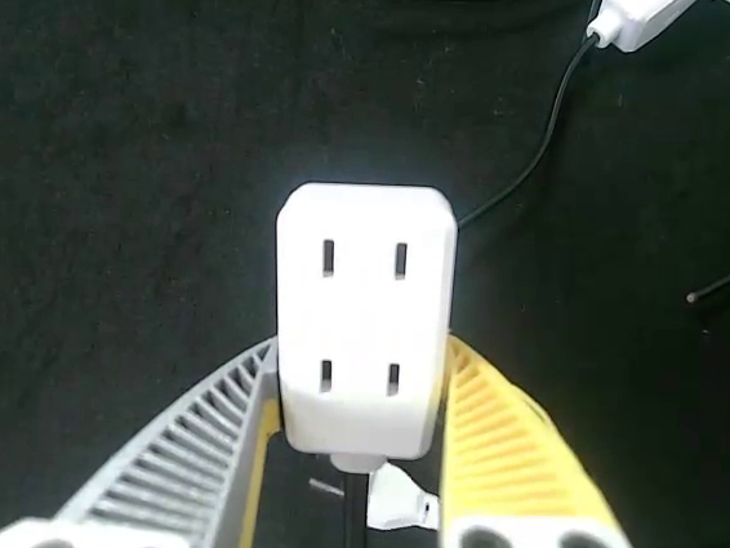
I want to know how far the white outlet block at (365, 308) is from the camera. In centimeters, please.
10.8 centimeters.

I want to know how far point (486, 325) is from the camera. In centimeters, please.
20.5 centimeters.

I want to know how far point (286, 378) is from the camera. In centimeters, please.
11.3 centimeters.

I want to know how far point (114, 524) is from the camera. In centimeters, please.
7.5 centimeters.

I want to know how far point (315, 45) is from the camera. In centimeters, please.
24.3 centimeters.

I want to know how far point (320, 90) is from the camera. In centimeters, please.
23.7 centimeters.

